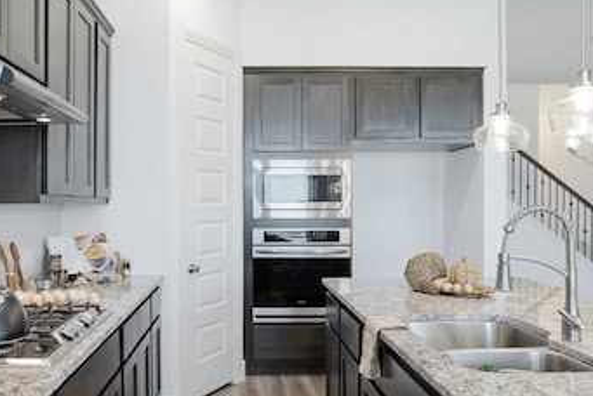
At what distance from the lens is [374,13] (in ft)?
15.3

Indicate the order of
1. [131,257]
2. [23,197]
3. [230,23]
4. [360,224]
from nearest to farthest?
[23,197], [131,257], [230,23], [360,224]

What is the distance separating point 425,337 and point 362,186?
2770 mm

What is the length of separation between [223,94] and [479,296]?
2309mm

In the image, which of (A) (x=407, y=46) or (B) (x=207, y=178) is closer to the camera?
(B) (x=207, y=178)

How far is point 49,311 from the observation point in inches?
87.3

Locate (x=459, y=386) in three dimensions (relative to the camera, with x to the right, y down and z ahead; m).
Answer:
(0.40, 0.48, 1.43)

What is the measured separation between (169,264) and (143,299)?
781mm

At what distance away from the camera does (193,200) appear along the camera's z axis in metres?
3.76

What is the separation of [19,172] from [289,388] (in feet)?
8.75

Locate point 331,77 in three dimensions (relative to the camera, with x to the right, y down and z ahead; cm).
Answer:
(26, -98, 457)

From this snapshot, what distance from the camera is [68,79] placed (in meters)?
2.59

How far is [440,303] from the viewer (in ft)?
8.85

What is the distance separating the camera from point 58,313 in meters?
2.18

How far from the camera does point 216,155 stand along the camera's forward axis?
4006mm

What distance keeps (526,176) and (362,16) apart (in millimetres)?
4192

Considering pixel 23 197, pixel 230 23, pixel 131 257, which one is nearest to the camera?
pixel 23 197

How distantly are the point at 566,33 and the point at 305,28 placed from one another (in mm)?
2642

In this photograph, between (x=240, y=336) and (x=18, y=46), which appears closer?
(x=18, y=46)

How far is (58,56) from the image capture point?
2.44 metres

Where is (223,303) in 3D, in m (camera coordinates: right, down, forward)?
(-0.56, 0.79, 4.07)

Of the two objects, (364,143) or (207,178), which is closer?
(207,178)

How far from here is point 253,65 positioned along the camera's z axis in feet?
14.6
